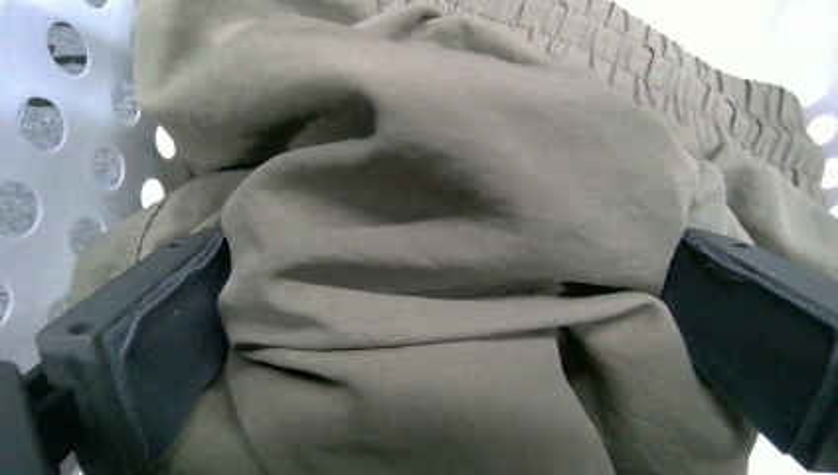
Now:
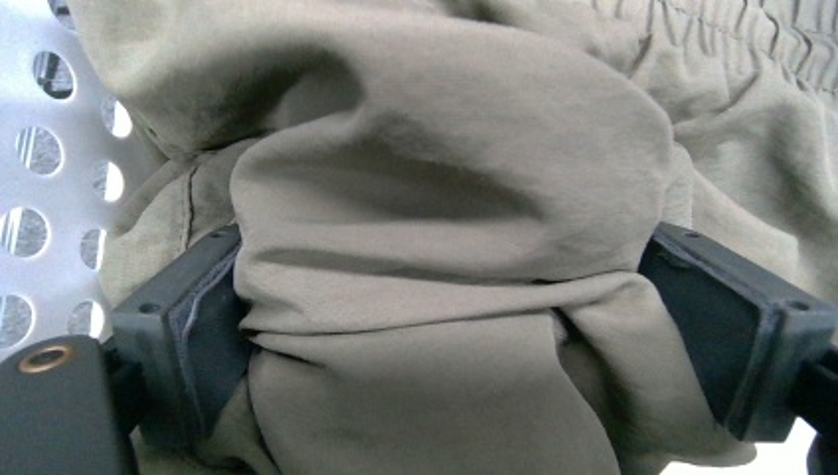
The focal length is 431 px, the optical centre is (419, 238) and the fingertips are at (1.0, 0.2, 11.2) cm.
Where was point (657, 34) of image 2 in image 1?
[643, 103]
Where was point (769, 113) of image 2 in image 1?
[735, 175]
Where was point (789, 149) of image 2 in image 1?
[751, 206]
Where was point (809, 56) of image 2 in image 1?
[761, 135]
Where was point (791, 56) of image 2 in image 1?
[747, 134]
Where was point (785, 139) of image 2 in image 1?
[747, 197]
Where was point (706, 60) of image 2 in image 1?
[682, 128]
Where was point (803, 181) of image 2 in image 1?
[765, 233]
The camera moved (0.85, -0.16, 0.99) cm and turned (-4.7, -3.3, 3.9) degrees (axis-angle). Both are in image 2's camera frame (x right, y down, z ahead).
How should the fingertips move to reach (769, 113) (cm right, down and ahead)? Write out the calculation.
In image 1: (735, 175)
Lens distortion: small
Without the rotation = (735, 175) rotated by (4.7, 3.3, -3.9) degrees = (775, 111)
Disparity in x = 775 - 769 = 6 px, too small to triangulate
Depth ≈ 12.1 cm
Right of the camera ≈ 10.0 cm
Down from the camera ≈ -3.5 cm
Offset = (right, down, depth) - fingertips = (10.0, -3.5, 12.1) - (1.0, 0.2, 11.2) = (9.0, -3.7, 0.9) cm
Between the fingers? no
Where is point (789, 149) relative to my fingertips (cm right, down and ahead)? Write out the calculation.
In image 1: (751, 206)
Lens distortion: small
Without the rotation = (751, 206) rotated by (4.7, 3.3, -3.9) degrees = (792, 143)
Disparity in y = 143 - 149 = -6 px, too small to triangulate
Depth ≈ 11.9 cm
Right of the camera ≈ 10.4 cm
Down from the camera ≈ -2.5 cm
Offset = (right, down, depth) - fingertips = (10.4, -2.5, 11.9) - (1.0, 0.2, 11.2) = (9.4, -2.7, 0.7) cm
Between the fingers? no
